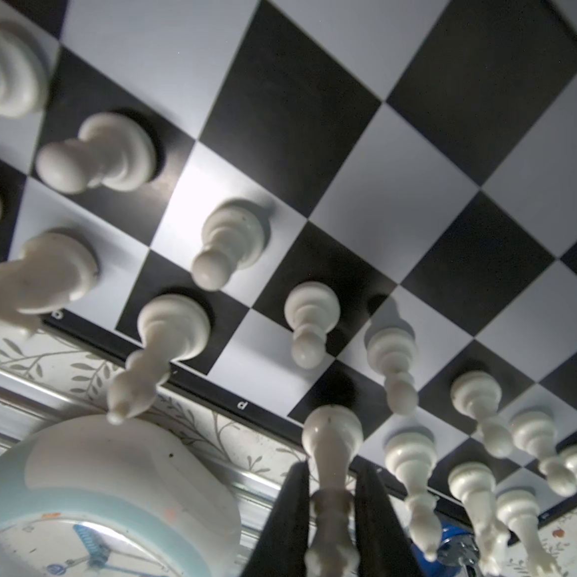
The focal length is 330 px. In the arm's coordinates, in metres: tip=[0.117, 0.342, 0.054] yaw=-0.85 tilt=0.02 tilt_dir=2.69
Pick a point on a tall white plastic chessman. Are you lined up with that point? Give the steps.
Tall white plastic chessman: at (333, 428)
Where the gripper would land: (331, 482)
Offset right in the picture ≈ 0.000 m
Offset up in the picture ≈ 0.006 m
Picture right, in the arm's axes = (cos(yaw), sin(yaw)) = (cos(-0.85), sin(-0.85)) = (0.660, -0.751)
Picture up, in the arm's axes = (-sin(yaw), cos(yaw)) = (0.751, 0.660)
Move = offset right × picture right + offset up × picture up = 0.000 × (0.660, -0.751) + 0.006 × (0.751, 0.660) = (0.005, 0.004) m
New position = tip + move = (0.117, 0.342) + (0.005, 0.004) = (0.122, 0.346) m
Length of the move = √(0.005² + 0.004²) = 0.006 m
Lined up (within 0.02 m)? 0.006 < 0.02, so yes
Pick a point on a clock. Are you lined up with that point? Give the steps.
Clock: at (98, 513)
Where the gripper would land: (331, 482)
Offset right in the picture ≈ -0.081 m
Offset up in the picture ≈ -0.030 m
Picture right, in the arm's axes = (cos(yaw), sin(yaw)) = (cos(-0.85), sin(-0.85)) = (0.660, -0.751)
Picture up, in the arm's axes = (-sin(yaw), cos(yaw)) = (0.751, 0.660)
Move = offset right × picture right + offset up × picture up = -0.081 × (0.660, -0.751) + (-0.030) × (0.751, 0.660) = (-0.076, 0.041) m
New position = tip + move = (0.117, 0.342) + (-0.076, 0.041) = (0.041, 0.383) m
Length of the move = √((-0.076)² + 0.041²) = 0.086 m
Lined up (within 0.02 m)? 0.086 ≥ 0.02, so no
